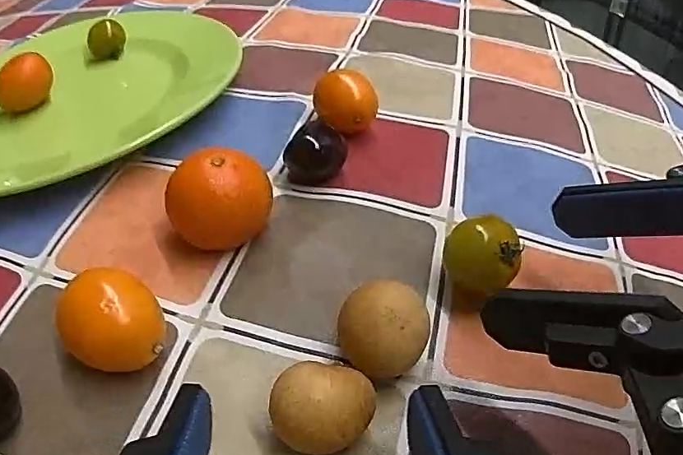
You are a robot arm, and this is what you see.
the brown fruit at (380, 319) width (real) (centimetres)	2.8
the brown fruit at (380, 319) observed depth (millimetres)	144
